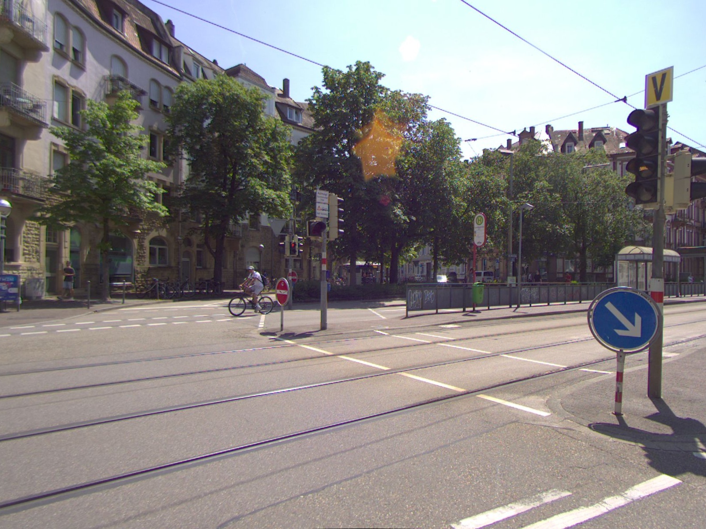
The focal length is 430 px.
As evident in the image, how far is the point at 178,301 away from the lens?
20771 millimetres

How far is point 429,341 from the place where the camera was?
9.14 m

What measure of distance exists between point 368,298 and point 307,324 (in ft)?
35.3

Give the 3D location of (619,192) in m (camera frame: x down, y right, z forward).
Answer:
(-5.60, 21.54, 34.38)

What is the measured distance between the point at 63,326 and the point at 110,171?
12.5m

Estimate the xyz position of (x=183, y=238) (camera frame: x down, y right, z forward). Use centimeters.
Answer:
(-190, -1290, 3356)

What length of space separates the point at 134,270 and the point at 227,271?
9.64 meters

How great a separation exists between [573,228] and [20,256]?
39794mm

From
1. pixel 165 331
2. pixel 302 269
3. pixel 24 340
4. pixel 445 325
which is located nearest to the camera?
pixel 24 340

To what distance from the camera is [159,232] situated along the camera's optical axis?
30.9 meters

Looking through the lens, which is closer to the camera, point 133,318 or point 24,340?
point 24,340

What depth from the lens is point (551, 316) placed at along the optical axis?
46.7ft

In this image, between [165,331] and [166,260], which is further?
[166,260]

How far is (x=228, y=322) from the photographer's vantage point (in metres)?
12.5

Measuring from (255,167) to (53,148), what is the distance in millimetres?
10843

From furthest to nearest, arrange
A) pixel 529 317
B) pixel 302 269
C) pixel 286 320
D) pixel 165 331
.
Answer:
pixel 302 269 → pixel 529 317 → pixel 286 320 → pixel 165 331

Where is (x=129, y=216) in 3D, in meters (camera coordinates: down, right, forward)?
(-2.84, -13.69, 27.13)

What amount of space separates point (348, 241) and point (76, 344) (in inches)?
685

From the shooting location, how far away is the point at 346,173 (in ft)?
74.5

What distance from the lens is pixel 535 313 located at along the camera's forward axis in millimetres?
14818

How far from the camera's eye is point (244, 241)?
3918 cm

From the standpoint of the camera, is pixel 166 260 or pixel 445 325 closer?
pixel 445 325

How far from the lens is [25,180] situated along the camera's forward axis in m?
20.8
